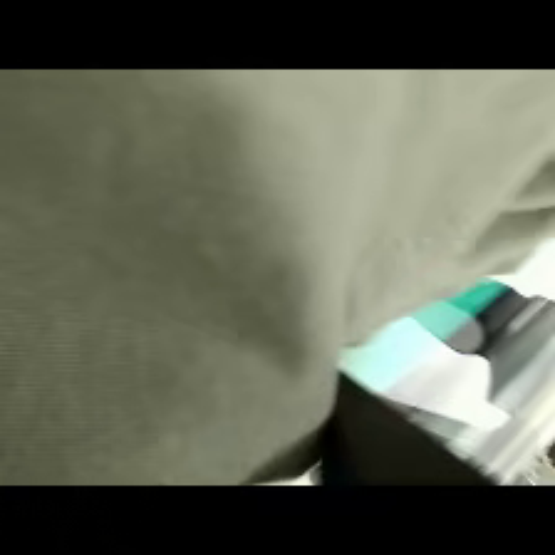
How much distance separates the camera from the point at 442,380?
36.8cm

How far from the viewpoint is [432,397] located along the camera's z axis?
0.37 m

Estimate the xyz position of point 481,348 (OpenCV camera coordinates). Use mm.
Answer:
(147, 41, 393)

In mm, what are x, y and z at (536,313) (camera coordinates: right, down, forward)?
(203, 20, 435)

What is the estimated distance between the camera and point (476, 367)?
1.310 ft

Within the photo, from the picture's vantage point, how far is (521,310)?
413 mm

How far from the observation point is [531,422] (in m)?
0.52

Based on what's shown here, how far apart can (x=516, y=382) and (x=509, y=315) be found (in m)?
0.09

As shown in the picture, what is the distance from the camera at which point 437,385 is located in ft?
1.20

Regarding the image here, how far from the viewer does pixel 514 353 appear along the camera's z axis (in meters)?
0.44

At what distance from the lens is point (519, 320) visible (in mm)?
420

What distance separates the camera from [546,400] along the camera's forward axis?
528 millimetres

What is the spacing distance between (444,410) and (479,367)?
39mm

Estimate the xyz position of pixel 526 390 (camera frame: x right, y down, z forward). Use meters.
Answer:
(0.221, 0.086, 0.490)
